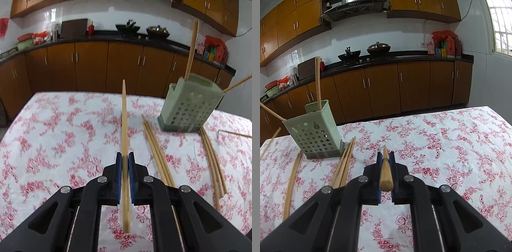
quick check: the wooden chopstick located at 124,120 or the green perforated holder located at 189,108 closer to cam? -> The wooden chopstick.
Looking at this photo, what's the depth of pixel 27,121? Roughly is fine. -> 25 centimetres.
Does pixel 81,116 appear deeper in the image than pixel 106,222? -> Yes.
